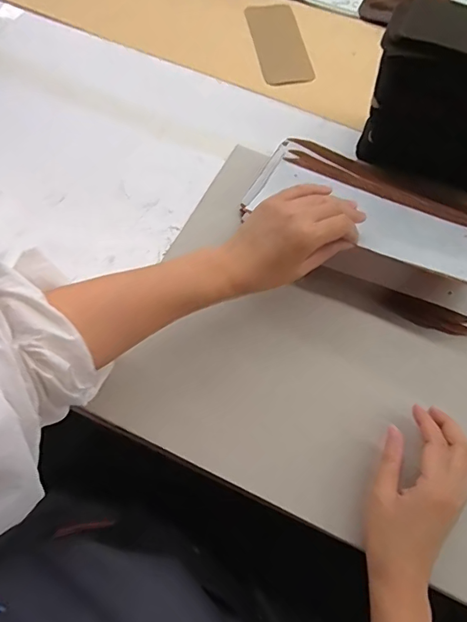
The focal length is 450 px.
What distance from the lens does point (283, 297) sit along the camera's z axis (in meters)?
0.503

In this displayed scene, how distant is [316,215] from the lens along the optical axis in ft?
1.327

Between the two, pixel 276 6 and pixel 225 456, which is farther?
pixel 276 6

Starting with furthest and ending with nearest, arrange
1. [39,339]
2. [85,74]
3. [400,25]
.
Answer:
[85,74] → [400,25] → [39,339]

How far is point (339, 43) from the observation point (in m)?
0.636

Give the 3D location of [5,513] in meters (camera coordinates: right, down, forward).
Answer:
(-0.166, 0.149, 0.354)

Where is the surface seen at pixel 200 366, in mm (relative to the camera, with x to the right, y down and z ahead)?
(-34, 61, 504)

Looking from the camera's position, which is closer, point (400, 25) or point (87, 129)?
point (400, 25)

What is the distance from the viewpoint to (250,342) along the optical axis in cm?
50.8

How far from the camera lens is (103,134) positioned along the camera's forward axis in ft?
1.958

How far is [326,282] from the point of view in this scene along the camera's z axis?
0.497m

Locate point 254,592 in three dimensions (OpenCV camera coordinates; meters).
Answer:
(0.024, 0.303, 0.495)

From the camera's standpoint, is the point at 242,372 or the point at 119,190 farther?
the point at 119,190

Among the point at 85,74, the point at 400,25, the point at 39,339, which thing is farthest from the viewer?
the point at 85,74

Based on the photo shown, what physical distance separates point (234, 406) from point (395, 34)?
1.364 feet

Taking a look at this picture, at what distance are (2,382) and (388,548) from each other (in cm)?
31.5

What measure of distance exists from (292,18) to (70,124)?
0.360 m

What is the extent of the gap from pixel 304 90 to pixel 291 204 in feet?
0.969

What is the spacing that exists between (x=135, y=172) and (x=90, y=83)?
0.165m

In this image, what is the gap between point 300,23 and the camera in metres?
0.657

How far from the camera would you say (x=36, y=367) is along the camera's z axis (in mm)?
338

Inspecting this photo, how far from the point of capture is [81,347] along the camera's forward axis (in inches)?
13.65

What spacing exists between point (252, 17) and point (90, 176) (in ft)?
1.184
